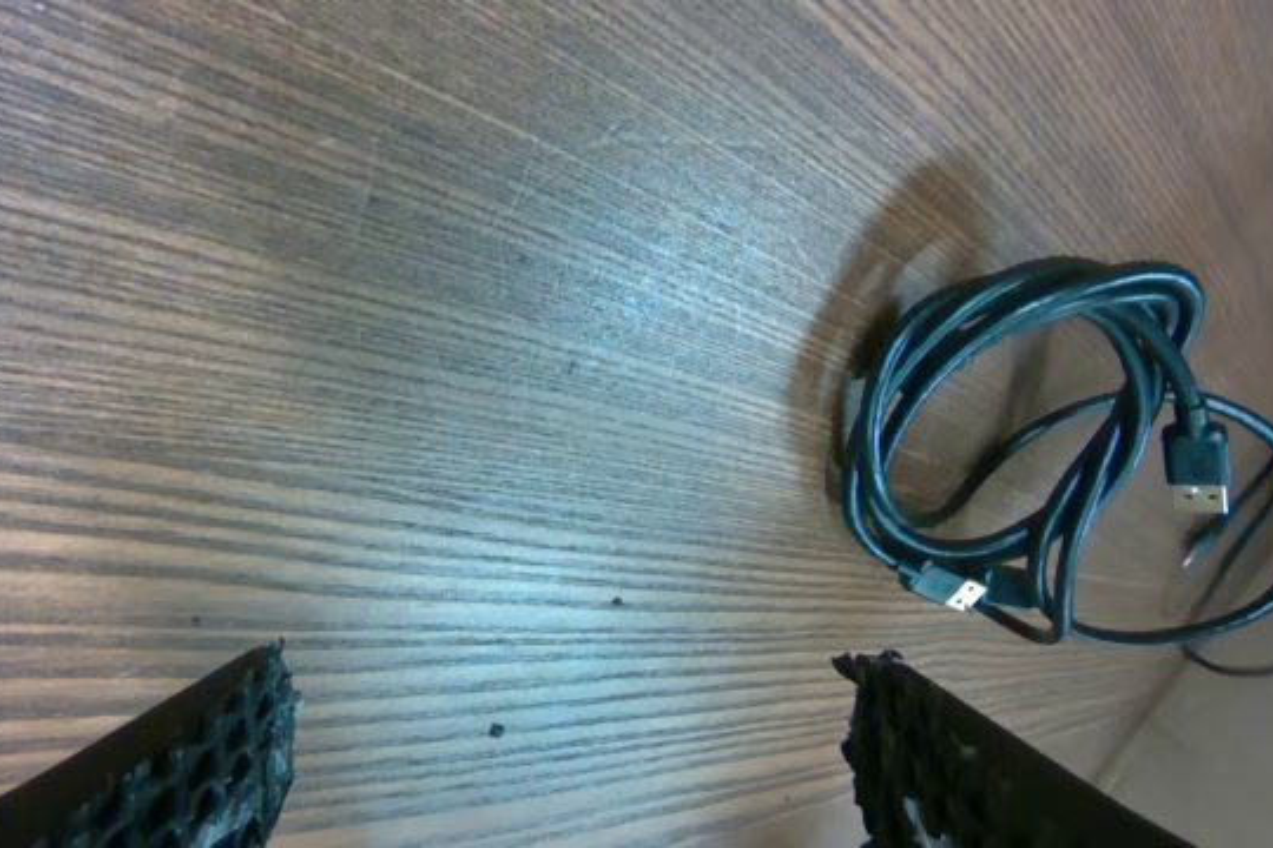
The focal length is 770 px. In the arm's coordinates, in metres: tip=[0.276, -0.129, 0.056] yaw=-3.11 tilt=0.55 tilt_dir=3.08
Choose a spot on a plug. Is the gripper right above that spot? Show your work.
Plug: pixel (1196, 455)
Spot straight below the gripper: (389, 443)
Error right in the image ≈ 0.212 m
Error up in the image ≈ -0.035 m
Image right, in the arm's axes = (cos(yaw), sin(yaw)) = (cos(-3.11), sin(-3.11)) = (-1.000, -0.032)
Image up, in the arm's axes = (-sin(yaw), cos(yaw)) = (0.032, -1.000)
Move = error right · image right + error up · image up = 0.212 · (-1.000, -0.032) + (-0.035) · (0.032, -1.000) = (-0.213, 0.028) m
Goal = tip + move = (0.276, -0.129) + (-0.213, 0.028) = (0.063, -0.101) m
Length of the move = √((-0.213)² + 0.028²) = 0.215 m
Lined up (within 0.02 m)? 0.215 ≥ 0.02, so no
